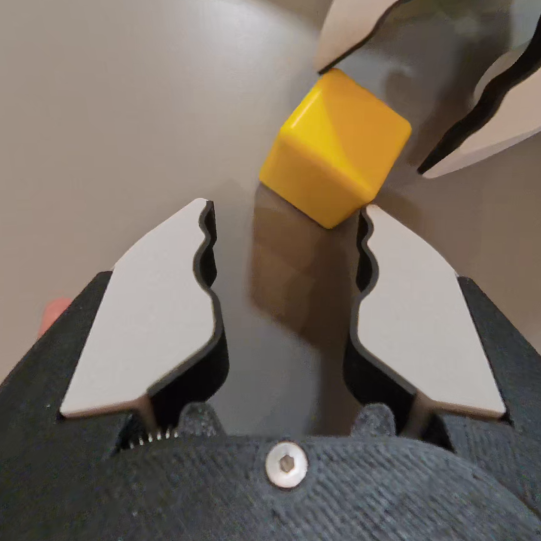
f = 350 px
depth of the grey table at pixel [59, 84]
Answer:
14.3 centimetres
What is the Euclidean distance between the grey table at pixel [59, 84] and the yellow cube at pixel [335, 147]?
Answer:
12.0 centimetres
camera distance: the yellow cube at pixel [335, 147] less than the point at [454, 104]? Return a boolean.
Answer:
true
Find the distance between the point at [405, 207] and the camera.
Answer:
17.0 centimetres
